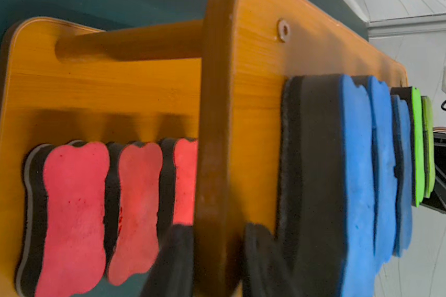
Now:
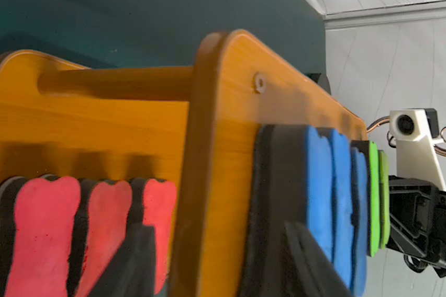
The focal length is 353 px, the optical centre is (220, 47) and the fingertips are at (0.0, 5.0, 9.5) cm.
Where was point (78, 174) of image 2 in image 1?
[106, 139]
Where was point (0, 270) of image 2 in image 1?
[37, 234]
